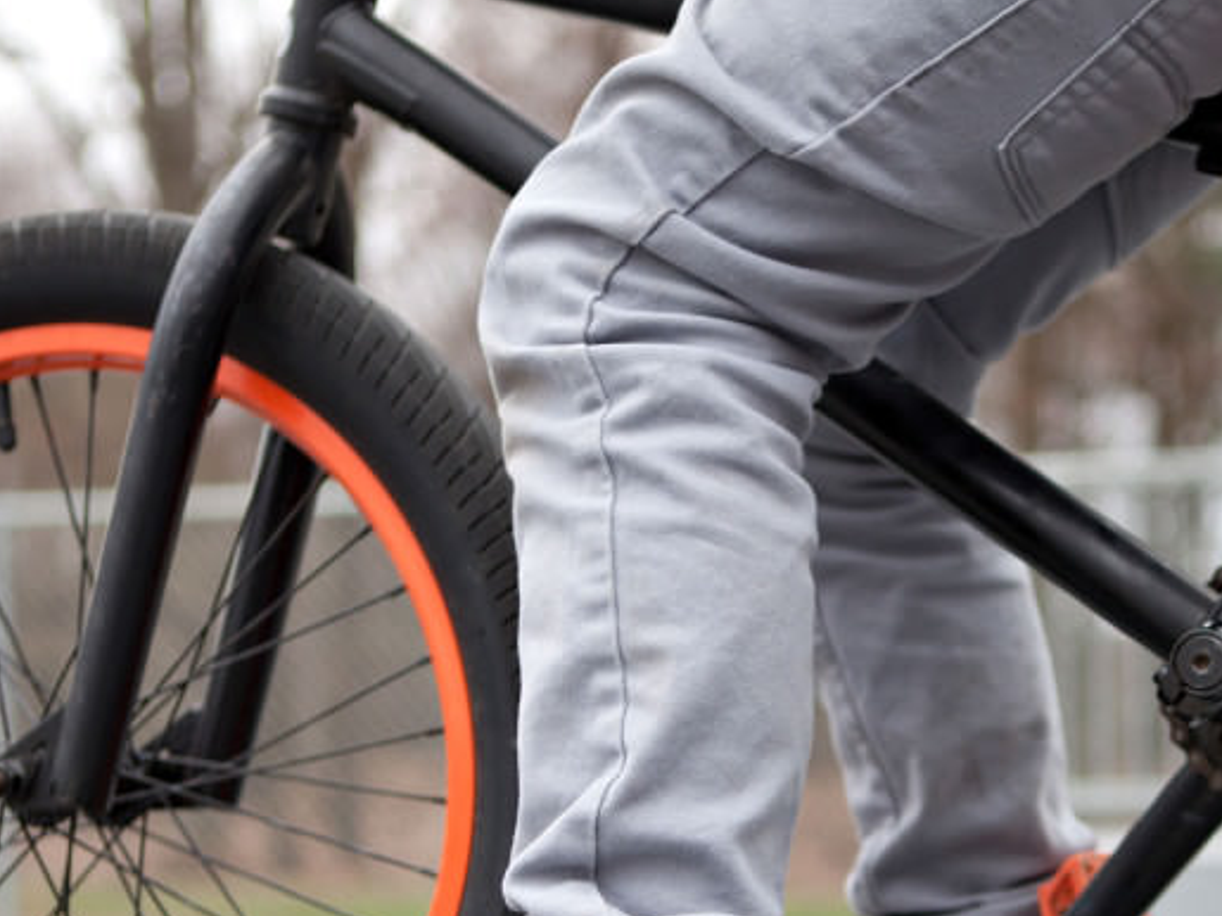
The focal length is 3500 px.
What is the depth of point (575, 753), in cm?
129.3
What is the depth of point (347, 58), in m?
1.506
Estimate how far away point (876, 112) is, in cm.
127.1
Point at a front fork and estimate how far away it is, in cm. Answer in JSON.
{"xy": [155, 518], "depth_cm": 152.6}
